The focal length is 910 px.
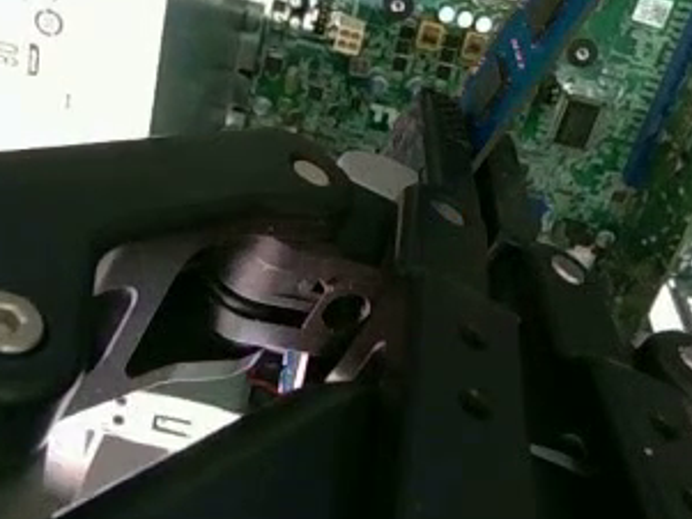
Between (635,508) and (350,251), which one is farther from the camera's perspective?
(350,251)

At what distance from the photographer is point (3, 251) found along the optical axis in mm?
82

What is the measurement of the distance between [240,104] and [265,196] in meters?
0.28

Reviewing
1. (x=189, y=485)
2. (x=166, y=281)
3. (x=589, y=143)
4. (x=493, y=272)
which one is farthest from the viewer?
(x=589, y=143)

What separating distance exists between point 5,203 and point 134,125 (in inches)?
5.64

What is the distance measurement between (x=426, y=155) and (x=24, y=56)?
118 millimetres

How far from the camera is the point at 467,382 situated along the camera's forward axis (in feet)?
0.30

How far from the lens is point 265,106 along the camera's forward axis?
14.72 inches

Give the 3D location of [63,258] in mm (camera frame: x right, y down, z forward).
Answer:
(-26, 0, 85)

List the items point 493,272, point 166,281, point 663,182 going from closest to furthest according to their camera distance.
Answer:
point 166,281 → point 493,272 → point 663,182

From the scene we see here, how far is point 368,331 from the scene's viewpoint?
11.3 centimetres

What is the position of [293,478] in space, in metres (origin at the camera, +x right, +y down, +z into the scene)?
(-0.005, 0.019, 0.080)

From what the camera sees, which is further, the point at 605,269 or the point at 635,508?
the point at 605,269

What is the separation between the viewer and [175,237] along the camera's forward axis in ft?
0.33

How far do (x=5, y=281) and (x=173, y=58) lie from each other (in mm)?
165

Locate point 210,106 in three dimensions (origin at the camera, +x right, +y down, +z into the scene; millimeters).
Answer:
(-49, -56, 331)

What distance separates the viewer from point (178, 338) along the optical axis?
0.387 feet

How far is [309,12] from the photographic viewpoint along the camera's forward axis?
0.35 meters

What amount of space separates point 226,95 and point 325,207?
0.27 metres

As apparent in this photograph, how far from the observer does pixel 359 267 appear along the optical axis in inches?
4.80

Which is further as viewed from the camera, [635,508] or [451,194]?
[451,194]

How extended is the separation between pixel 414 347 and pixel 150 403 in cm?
18.0

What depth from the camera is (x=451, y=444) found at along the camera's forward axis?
0.270ft
